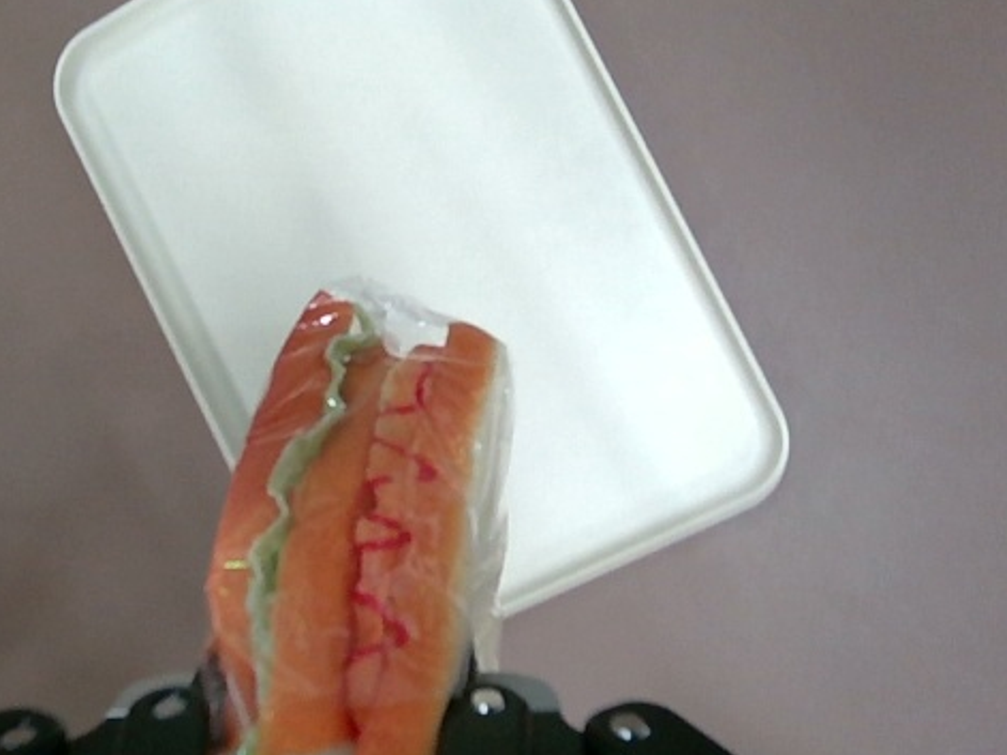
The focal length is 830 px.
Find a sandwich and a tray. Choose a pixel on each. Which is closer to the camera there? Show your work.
Sandwich: at (355, 540), depth ≈ 12.2 cm
Tray: at (420, 155), depth ≈ 43.3 cm
Comparison: 12.2 < 43.3
Closer: sandwich
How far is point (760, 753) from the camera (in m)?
0.422
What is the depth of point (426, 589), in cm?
11.6
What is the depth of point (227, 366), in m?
0.451
